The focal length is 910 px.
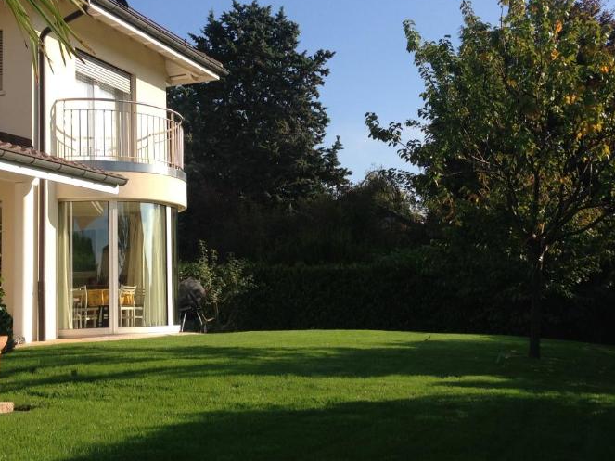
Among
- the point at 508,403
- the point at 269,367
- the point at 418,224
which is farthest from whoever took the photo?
the point at 418,224

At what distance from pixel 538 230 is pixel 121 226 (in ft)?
26.4

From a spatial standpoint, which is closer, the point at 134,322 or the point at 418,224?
the point at 134,322

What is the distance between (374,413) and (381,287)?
623 inches

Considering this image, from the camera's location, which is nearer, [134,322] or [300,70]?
[134,322]

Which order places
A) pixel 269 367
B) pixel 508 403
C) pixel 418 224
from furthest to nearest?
pixel 418 224 > pixel 269 367 > pixel 508 403

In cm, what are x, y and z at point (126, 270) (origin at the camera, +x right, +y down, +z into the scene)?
(-352, 77, 1764)

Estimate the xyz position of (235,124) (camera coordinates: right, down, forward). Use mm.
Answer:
(-3382, -4943, 42288)

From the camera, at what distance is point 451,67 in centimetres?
1409

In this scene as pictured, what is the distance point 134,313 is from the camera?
17.8 m

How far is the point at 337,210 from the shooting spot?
32258 mm

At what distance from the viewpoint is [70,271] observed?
16880mm

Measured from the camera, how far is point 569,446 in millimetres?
7037

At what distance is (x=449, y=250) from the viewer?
14366 millimetres

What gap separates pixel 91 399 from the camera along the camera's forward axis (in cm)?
895

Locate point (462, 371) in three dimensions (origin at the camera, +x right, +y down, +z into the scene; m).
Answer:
(1.92, 1.75, 11.46)

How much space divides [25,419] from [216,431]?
6.26ft

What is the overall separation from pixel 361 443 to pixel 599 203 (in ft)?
26.4

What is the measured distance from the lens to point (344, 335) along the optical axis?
17.1 m

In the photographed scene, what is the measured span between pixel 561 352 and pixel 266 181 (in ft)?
84.6

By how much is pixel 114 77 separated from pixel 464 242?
28.1 ft

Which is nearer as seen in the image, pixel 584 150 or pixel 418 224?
pixel 584 150

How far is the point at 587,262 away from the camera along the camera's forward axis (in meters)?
14.4
